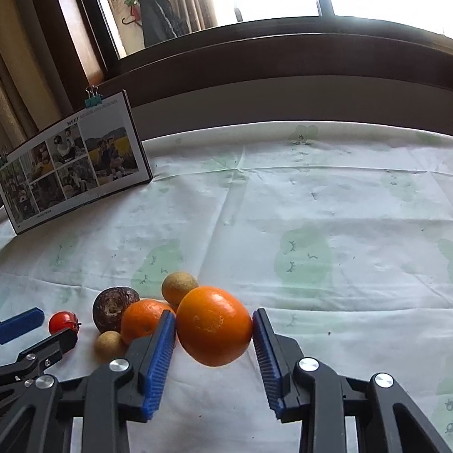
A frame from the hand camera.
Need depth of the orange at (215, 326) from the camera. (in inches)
Around 4.4 inches.

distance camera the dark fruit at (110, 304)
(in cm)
Around 18.0 centimetres.

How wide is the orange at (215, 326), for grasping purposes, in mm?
Around 39 millimetres.

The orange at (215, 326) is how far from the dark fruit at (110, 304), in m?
Around 0.104 metres.

